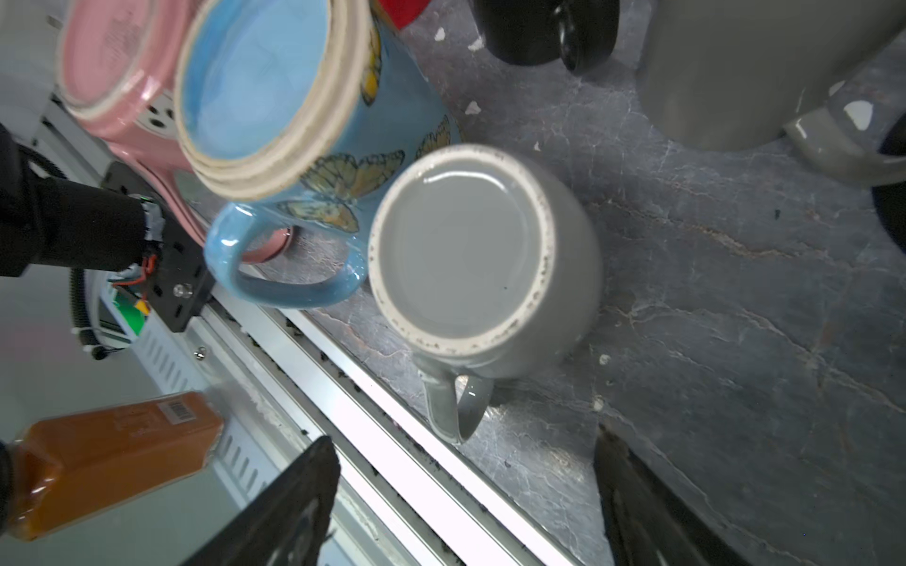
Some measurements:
**Question:** Would you agree or disagree with calling it a mistake to say the pale pink mug at [121, 38] is left of the gripper from the camera's view?
(1) agree (2) disagree
**Answer:** (2) disagree

**Question:** Shifting the gripper to the camera's left: is that moving closer to the pale pink mug at [121, 38]?
(1) yes (2) no
**Answer:** (1) yes

**Question:** Would the blue mug at [309, 107] survive a crop that discards the left half of the image?
(1) yes (2) no
**Answer:** (2) no

**Question:** Which side of the blue mug at [309, 107] do I put my fingers on to slide it closer to the gripper, left or right, in the camera view?
(1) right (2) left
**Answer:** (2) left

